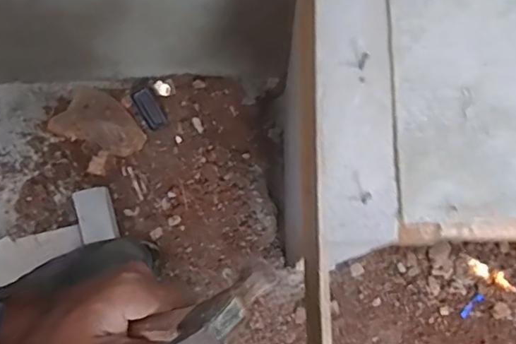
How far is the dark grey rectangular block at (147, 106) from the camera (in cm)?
137.2
